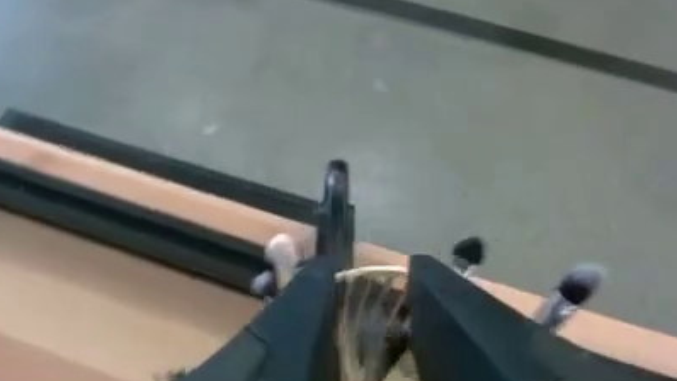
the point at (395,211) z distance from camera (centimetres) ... 116
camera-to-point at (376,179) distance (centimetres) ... 119
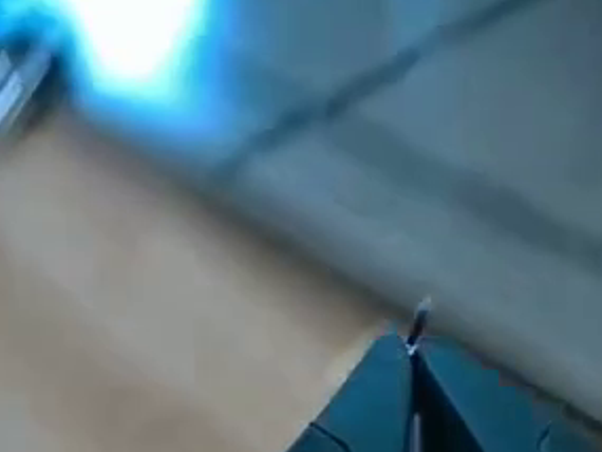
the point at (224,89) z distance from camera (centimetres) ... 219
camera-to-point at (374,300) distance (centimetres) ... 42
